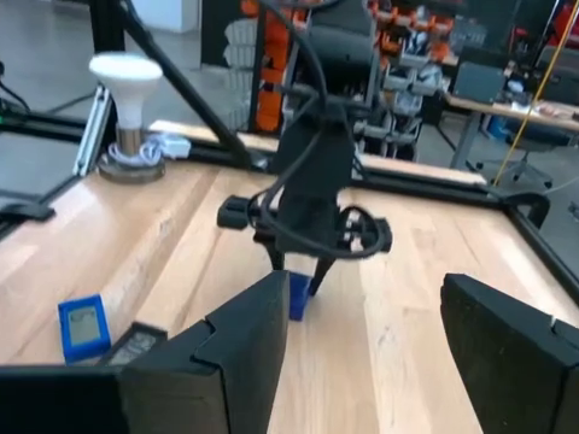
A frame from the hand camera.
Operator: Depth comparison between the point at (220, 235) and the point at (561, 247): which is farther?
Robot: The point at (561, 247)
Operator: Quick check: how far is the point at (514, 332) from the point at (395, 301) in centimeters?
Robot: 40.8 cm
Operator: the depth at the point at (392, 75) in centimeters?
Robot: 212.4 cm
